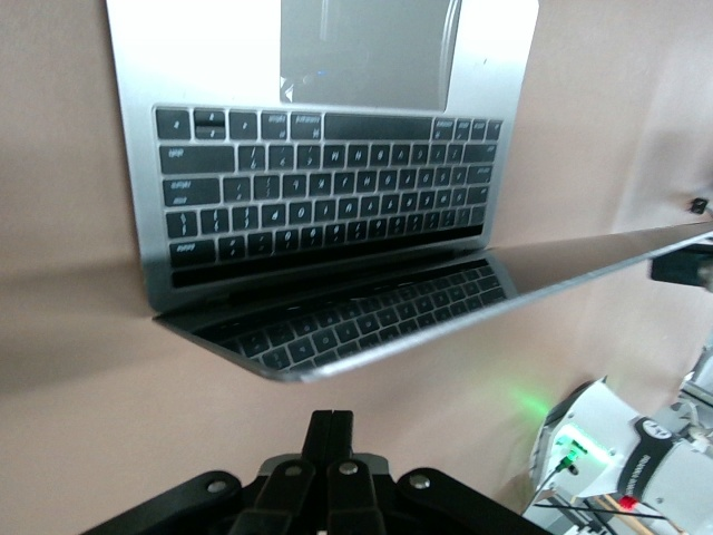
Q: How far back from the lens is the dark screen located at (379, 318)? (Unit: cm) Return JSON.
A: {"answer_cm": 25.0}
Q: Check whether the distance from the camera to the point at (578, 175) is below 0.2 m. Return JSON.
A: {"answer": false}
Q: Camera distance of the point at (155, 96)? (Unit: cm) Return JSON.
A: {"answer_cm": 22.0}
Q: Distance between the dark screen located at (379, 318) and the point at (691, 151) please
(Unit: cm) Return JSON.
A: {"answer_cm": 64.0}
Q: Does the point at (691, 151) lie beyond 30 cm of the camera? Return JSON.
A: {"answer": true}
